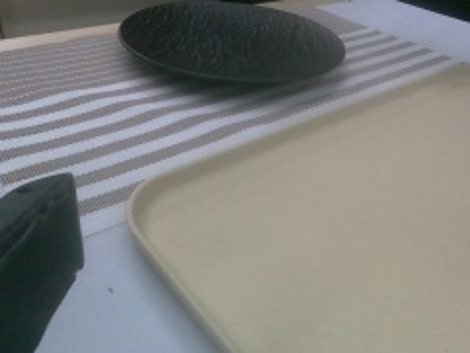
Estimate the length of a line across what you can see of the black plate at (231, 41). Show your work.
Real span ≈ 20.4 cm
Edges: (119, 31), (344, 53)
Apparent span = √((344 - 119)² + (53 - 31)²) = 226 px
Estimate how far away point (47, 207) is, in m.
0.077
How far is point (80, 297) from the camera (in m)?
0.176
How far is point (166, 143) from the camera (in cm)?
27.6
